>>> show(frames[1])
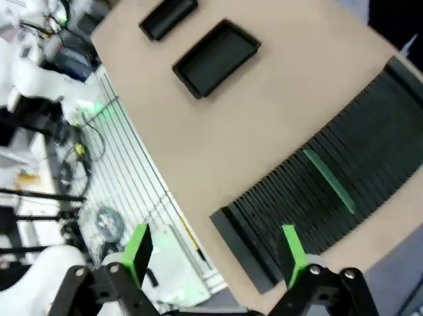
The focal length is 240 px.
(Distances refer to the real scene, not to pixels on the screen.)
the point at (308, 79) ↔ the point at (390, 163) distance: 231 millimetres
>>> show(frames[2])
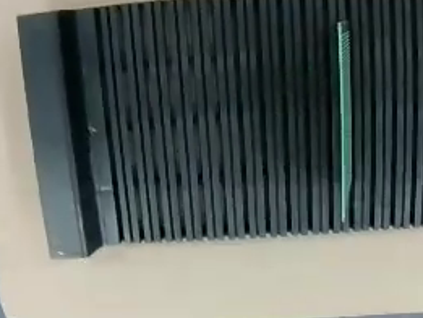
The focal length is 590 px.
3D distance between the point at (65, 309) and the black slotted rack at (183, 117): 199 millimetres
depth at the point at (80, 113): 401 millimetres
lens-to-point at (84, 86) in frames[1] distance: 882 millimetres
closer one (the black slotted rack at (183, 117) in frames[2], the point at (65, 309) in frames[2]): the black slotted rack at (183, 117) in frames[2]
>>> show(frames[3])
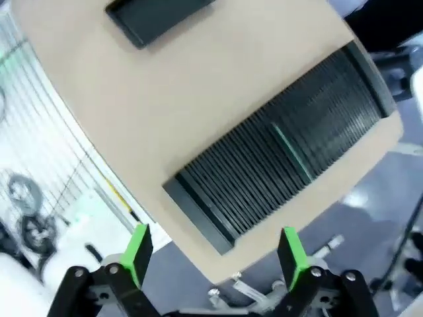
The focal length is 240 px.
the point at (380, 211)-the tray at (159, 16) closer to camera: the tray at (159, 16)
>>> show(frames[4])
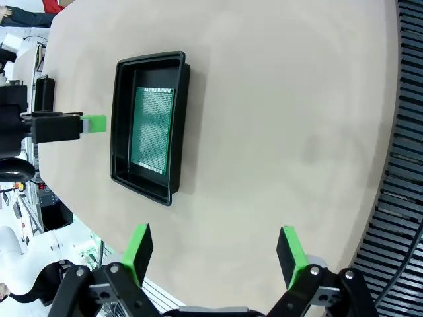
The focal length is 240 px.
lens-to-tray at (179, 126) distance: 281 millimetres
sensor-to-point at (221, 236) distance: 289 millimetres
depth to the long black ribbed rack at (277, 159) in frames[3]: 430 millimetres
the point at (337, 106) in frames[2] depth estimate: 403 millimetres
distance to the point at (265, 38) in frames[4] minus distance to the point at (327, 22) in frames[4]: 39 millimetres
